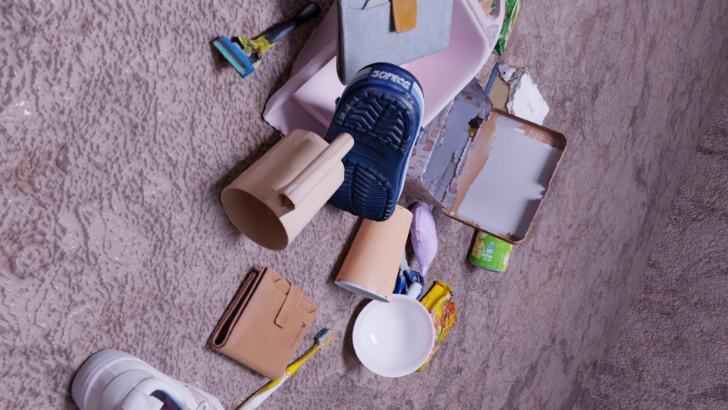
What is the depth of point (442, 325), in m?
1.166
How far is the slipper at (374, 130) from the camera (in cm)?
77.4
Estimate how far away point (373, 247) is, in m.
0.900
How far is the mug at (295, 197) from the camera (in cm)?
71.3
